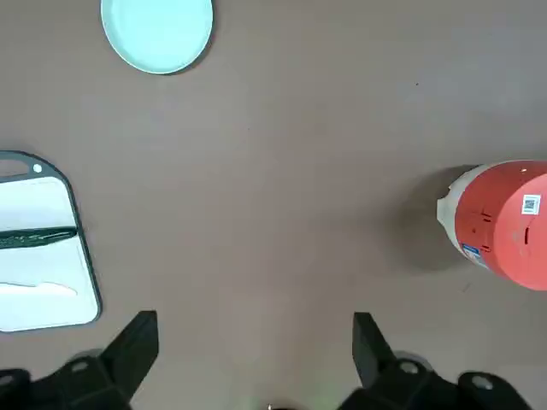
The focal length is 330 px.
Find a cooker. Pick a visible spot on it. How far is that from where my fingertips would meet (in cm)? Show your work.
Where the fingertips would meet: pixel (257, 317), depth ≈ 15.6 cm
Cooker: pixel (503, 224), depth ≈ 43.0 cm
Ahead = object depth - fingertip depth = 43.0 - 15.6 = 27.4 cm
Right of the fingertips ≈ 30.8 cm
Down from the fingertips ≈ -3.2 cm
Total distance = √(ahead² + right² + down²) = √(27.4² + 30.8² + (-3.2)²) = 41.3 cm
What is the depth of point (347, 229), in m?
0.620
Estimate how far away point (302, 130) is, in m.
0.587
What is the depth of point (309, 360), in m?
0.678
